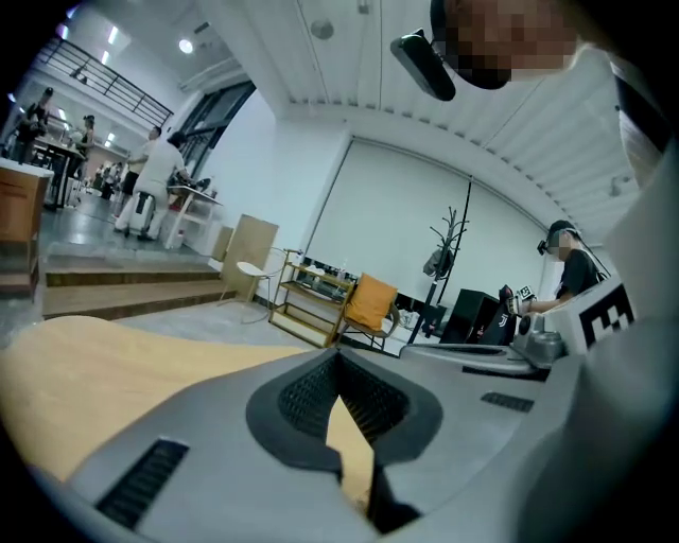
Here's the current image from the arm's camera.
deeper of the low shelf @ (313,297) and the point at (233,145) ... the point at (233,145)
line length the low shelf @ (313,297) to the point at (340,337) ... 0.43 metres
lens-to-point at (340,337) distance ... 1.26 metres
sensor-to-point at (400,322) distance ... 1.74 metres
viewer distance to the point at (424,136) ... 1.45 metres
